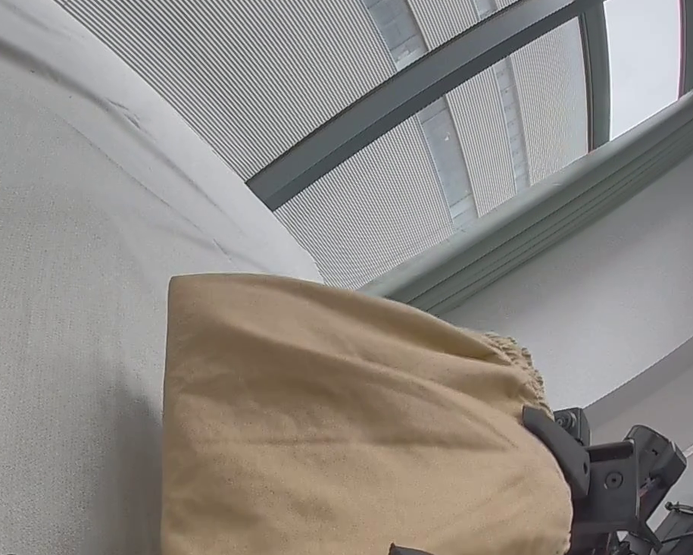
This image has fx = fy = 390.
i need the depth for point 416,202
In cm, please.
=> 175.3 centimetres from the camera.
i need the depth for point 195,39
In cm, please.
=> 105.5 centimetres from the camera.
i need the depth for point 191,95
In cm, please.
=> 115.4 centimetres from the camera.
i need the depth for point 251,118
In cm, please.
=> 132.3 centimetres from the camera.
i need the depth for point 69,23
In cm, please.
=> 64.5 centimetres from the camera.
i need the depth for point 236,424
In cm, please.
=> 14.9 centimetres from the camera.
